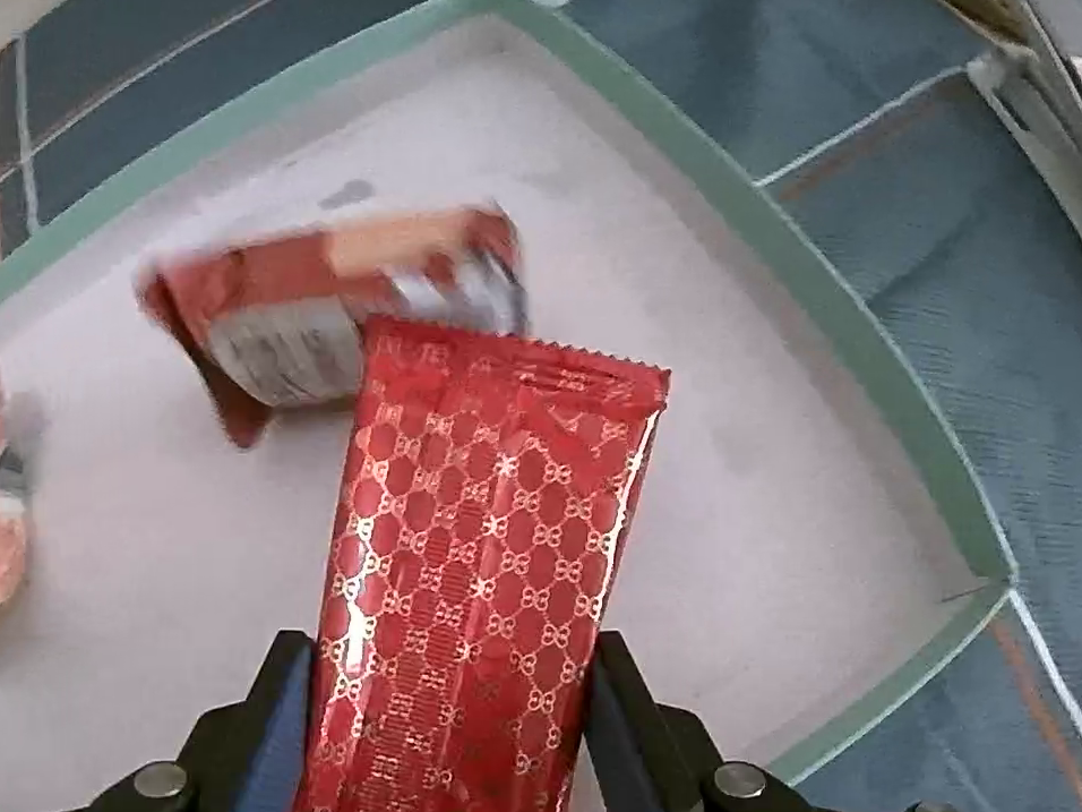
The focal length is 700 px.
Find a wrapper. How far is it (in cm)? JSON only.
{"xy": [267, 318], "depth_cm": 13.8}
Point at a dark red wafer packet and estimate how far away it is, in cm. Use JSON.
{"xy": [494, 461], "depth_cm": 12.3}
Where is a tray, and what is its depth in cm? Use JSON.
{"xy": [814, 554], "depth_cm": 14.5}
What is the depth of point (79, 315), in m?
0.217
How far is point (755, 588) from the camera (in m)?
0.146
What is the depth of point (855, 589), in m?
0.140
